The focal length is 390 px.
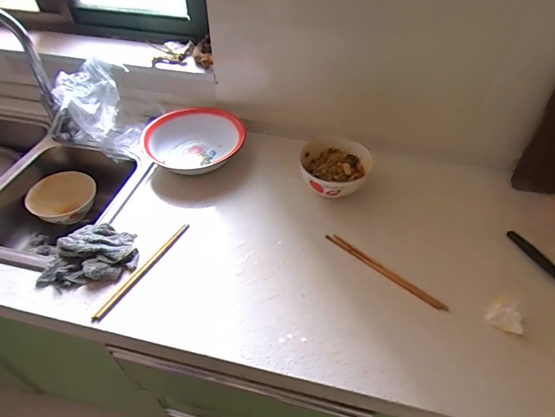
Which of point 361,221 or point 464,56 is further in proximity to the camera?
point 464,56

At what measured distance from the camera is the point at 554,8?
106.0 centimetres

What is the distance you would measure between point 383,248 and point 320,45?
2.029 feet

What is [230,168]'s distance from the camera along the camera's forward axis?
86.1cm

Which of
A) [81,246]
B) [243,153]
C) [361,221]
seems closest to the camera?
[81,246]

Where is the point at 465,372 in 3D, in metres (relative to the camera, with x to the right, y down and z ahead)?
(0.286, 0.249, 0.587)

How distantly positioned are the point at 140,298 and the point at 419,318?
0.471 m

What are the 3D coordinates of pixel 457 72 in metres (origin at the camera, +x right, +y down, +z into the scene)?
(0.515, -0.390, 1.102)

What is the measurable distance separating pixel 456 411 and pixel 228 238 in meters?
0.461

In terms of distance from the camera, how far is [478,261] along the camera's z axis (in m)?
0.713

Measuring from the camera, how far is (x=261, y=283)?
68.3 centimetres

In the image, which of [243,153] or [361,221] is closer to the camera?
[361,221]

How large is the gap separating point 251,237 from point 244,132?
289 mm

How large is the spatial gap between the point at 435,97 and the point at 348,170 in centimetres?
50.0

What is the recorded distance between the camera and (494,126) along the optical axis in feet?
3.856

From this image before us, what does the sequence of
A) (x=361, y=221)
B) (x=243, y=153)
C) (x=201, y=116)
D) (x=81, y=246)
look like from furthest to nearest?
(x=201, y=116) → (x=243, y=153) → (x=361, y=221) → (x=81, y=246)

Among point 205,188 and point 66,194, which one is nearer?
point 205,188

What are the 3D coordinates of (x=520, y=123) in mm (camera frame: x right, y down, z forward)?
(725, -253, 1150)

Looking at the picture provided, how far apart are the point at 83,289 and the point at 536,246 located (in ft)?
2.712

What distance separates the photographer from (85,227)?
2.330 feet

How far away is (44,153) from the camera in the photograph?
869 mm

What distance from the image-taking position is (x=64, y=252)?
0.665 metres

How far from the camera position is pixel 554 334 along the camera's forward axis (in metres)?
0.613
